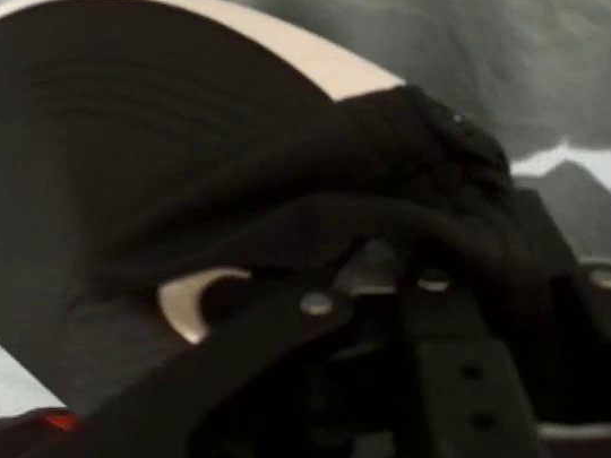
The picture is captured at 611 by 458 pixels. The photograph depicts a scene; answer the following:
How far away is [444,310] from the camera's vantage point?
0.122 metres

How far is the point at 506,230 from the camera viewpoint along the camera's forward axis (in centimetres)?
13.6

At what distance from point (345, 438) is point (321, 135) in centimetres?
5.1

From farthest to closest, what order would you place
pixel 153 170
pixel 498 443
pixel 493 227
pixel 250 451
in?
pixel 153 170 → pixel 493 227 → pixel 250 451 → pixel 498 443

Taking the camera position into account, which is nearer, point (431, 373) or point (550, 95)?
point (431, 373)

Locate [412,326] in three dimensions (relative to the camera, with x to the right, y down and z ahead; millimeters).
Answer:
(15, 14, 117)

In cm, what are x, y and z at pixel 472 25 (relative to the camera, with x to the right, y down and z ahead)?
(3.7, -4.5, 18.1)

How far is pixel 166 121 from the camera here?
0.508 feet

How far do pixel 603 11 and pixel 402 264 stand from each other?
0.262ft

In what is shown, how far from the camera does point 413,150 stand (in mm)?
143

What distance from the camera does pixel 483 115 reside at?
192mm

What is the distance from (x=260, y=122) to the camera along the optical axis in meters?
0.150

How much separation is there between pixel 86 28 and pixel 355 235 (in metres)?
0.063

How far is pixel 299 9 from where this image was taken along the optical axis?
7.31 inches

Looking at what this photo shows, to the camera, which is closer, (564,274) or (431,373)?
(431,373)

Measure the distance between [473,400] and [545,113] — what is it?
0.112 m

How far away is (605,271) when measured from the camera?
0.135 metres

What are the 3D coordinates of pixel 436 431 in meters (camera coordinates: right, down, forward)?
(0.014, 0.021, 0.089)

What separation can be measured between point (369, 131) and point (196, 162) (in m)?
0.035

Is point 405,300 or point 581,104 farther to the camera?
point 581,104

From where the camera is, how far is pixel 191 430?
0.319 feet

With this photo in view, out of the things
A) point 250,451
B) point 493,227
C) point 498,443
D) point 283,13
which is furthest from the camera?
point 283,13
